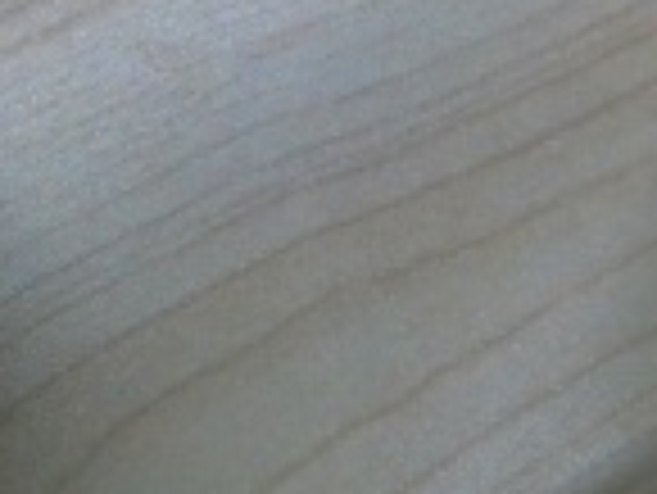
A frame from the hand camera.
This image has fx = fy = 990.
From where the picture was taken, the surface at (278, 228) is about 100 mm away.
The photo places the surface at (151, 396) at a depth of 95 mm.
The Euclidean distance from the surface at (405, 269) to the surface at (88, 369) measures 32 mm.
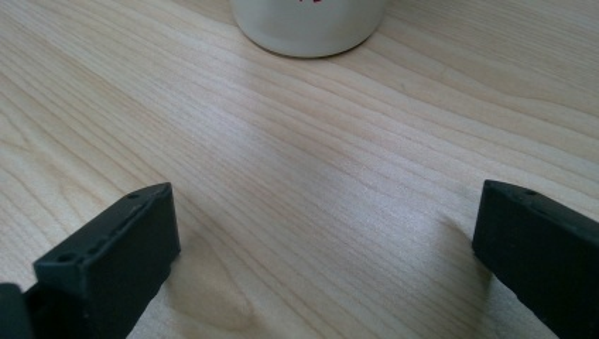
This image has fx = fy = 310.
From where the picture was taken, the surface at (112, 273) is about 56 mm away.
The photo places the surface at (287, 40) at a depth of 127 mm.
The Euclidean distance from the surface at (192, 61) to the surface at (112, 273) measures 102 mm.
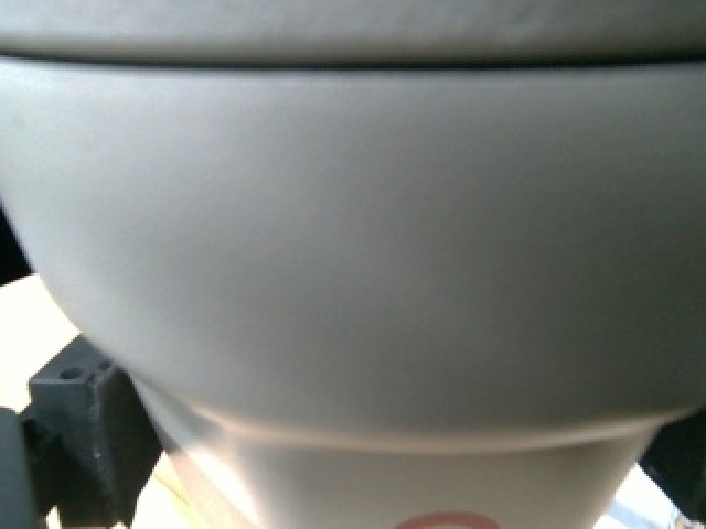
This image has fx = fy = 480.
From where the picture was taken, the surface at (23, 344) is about 435 mm away.
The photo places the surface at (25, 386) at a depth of 393 mm.
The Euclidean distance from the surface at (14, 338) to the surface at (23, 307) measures 49 mm.
